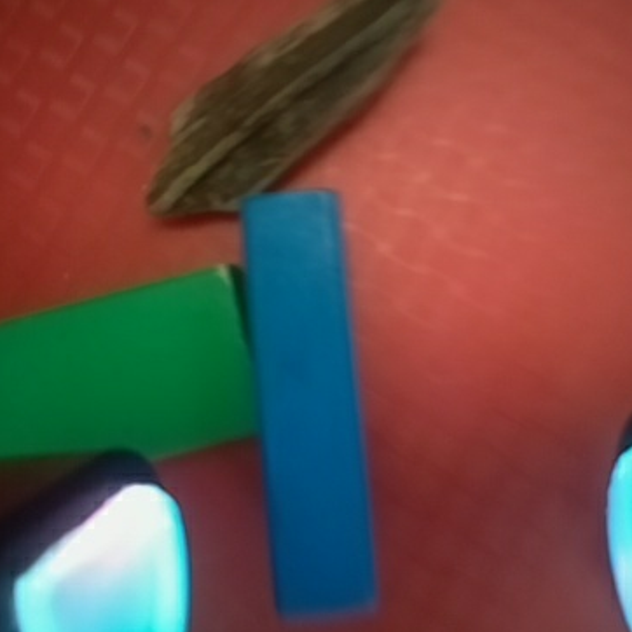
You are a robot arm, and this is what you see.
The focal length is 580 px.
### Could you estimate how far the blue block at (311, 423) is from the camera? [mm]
84 mm.

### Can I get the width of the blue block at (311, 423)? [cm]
1.4 cm.

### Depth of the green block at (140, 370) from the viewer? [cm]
9.8 cm.

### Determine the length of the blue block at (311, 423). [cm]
6.2 cm.

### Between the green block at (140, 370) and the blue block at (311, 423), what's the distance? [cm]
3.6 cm.

